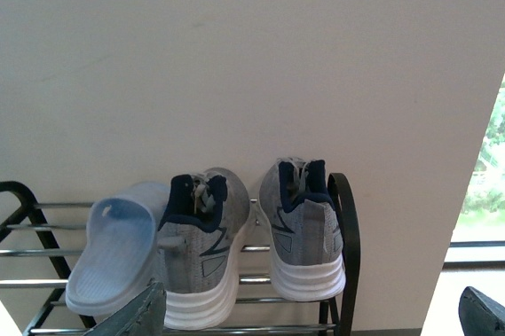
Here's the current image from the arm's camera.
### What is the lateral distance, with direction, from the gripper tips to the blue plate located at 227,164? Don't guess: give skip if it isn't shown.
skip

### Point to any sneakers. Don't guess: give skip if it isn't shown.
205,239

